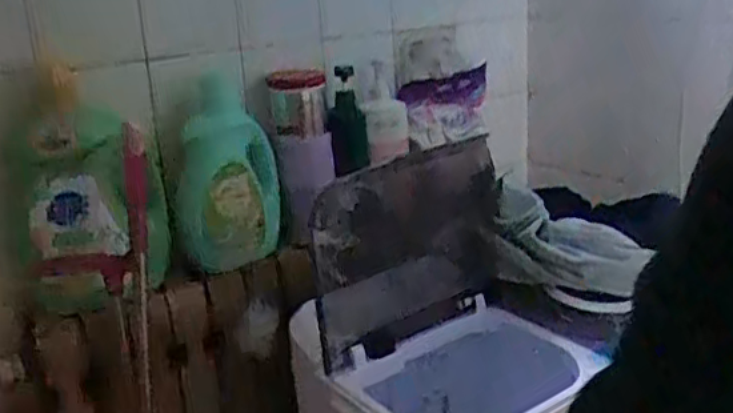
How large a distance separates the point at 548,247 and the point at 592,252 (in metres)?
0.065

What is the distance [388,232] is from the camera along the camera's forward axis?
1161 millimetres

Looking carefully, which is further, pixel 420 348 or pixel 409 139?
pixel 409 139

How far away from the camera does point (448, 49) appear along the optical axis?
162.3cm

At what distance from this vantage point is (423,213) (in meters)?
1.213

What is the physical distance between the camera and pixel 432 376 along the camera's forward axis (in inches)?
44.63

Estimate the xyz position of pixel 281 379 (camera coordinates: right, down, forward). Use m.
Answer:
(-0.134, 0.274, 1.194)

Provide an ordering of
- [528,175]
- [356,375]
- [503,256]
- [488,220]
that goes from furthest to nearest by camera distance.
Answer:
[528,175], [488,220], [503,256], [356,375]

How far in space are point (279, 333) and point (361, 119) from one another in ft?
1.753

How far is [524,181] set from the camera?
1.653 metres

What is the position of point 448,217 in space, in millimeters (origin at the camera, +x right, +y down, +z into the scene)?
(140, 19, 1285)

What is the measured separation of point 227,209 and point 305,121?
0.243 metres

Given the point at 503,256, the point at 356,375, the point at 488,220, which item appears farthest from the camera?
the point at 488,220

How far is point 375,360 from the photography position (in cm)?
104.7

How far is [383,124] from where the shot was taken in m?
1.397

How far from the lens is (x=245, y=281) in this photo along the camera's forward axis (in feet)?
3.589

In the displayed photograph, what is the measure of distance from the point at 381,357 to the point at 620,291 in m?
0.371

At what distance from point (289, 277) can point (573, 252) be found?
0.446 metres

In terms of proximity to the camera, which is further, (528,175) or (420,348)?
(528,175)

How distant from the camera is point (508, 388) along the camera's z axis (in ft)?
3.972

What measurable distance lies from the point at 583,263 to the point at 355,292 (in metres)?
0.349

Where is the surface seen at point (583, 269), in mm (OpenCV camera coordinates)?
(318, 93, 1102)
